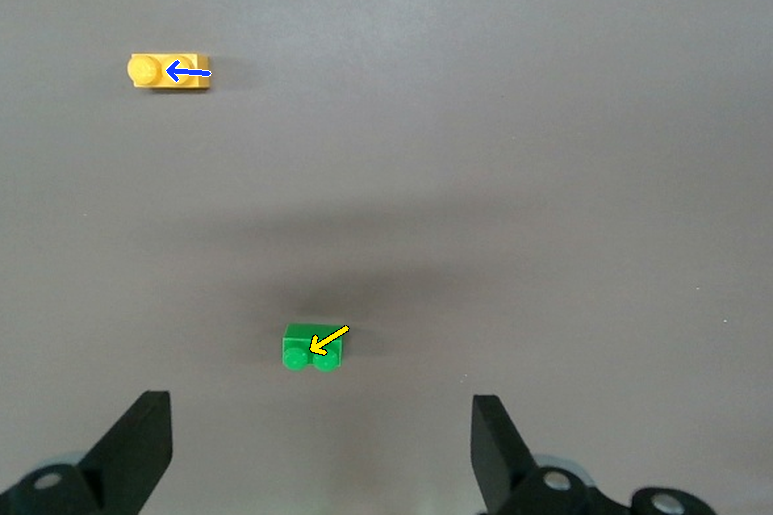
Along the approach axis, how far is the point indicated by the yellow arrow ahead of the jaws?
36.4cm.
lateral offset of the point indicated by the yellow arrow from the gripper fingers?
Left by 3.7cm.
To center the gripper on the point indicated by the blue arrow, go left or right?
Left.
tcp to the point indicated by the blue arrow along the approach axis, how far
32.1cm.
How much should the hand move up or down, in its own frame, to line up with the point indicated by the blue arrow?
Up by 16.6cm.
